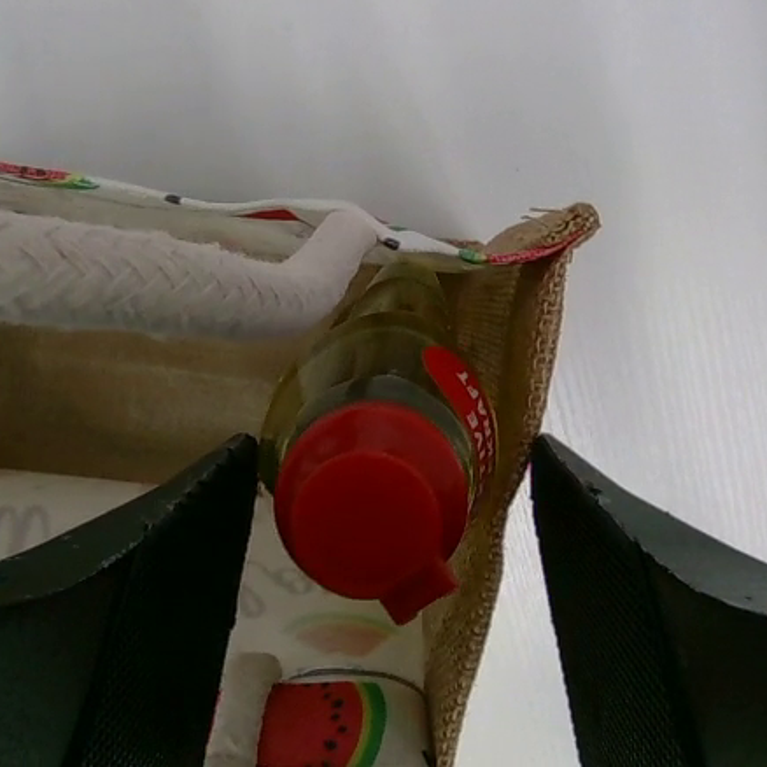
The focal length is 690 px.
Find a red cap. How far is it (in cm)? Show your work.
Pixel: (370, 485)
Edge pixels: (335, 593), (421, 416)
Size in pixels = sqrt((421 - 335)**2 + (593 - 416)**2) = 197 px
Physical size ~ 2.9 cm
Distance from the camera = focal length * physical size / size in pixels = 690 * 2.9 / 197 = 10.2 cm
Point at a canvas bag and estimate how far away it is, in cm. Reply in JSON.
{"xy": [125, 407], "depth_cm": 28.4}
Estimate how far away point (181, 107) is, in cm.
28.2
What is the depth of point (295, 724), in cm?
16.1
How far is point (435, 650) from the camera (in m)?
0.172
